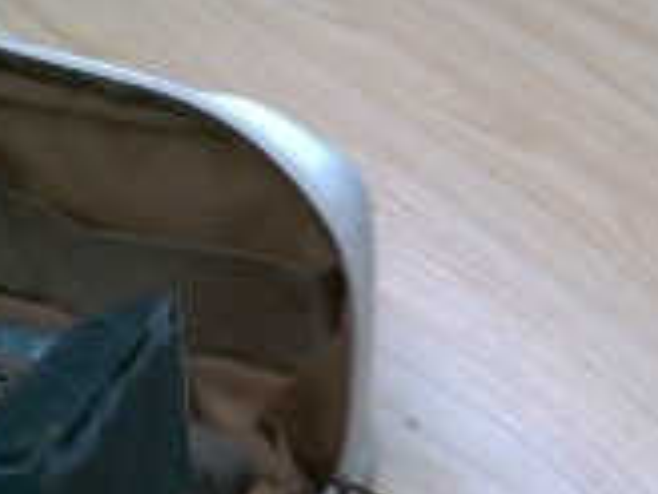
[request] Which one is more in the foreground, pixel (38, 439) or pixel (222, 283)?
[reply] Pixel (38, 439).
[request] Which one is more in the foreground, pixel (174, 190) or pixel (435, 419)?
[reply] Pixel (174, 190).
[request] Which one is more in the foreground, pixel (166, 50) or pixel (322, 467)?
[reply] Pixel (322, 467).
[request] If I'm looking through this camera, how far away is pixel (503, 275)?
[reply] 0.296 m.
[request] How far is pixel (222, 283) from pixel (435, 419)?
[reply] 0.080 m.
